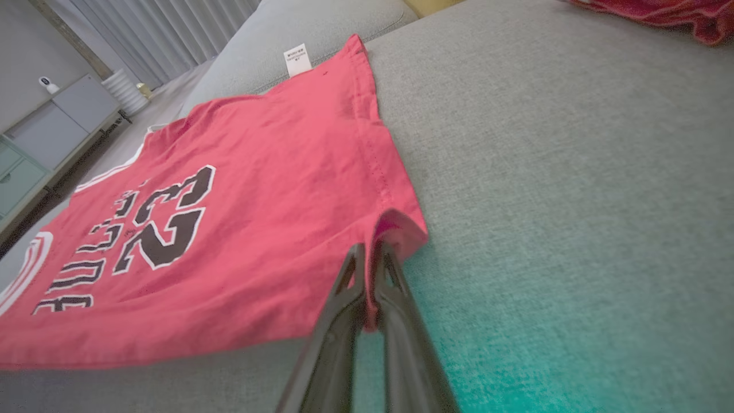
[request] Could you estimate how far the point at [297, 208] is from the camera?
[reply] 158 millimeters
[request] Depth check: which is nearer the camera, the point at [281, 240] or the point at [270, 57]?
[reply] The point at [281, 240]
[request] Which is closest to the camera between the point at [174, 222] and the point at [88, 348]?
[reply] The point at [88, 348]
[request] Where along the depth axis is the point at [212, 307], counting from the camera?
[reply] 136 millimeters
